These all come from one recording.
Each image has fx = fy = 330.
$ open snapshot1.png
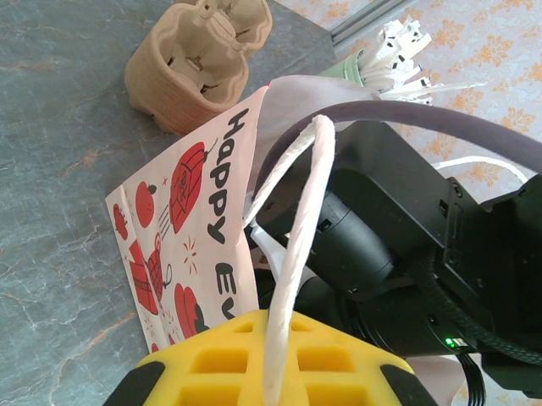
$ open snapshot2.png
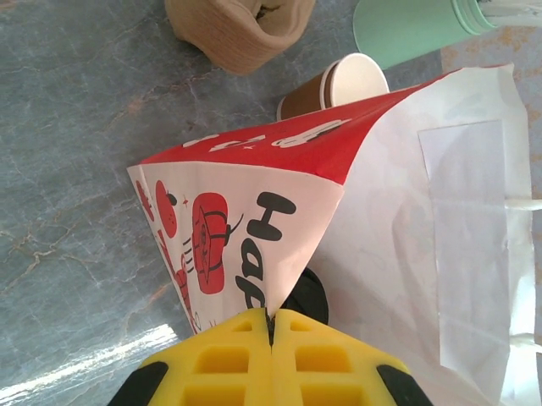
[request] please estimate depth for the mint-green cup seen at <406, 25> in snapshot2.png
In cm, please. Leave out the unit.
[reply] 41.4
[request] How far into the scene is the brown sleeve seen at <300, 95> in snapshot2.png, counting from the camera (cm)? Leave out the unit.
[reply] 34.8
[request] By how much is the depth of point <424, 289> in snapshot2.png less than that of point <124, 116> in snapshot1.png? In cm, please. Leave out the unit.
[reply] 17.7
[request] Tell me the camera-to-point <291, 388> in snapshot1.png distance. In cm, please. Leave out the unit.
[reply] 5.6
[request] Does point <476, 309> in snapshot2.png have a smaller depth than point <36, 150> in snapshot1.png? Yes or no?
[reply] yes
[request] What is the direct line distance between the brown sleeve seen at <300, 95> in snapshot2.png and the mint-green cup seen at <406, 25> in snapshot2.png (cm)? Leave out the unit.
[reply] 19.0
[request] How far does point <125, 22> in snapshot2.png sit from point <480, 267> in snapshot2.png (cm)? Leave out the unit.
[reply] 34.0
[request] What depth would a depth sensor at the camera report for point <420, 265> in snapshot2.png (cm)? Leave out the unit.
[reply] 20.3
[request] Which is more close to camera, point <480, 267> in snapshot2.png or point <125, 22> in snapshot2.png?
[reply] point <480, 267> in snapshot2.png
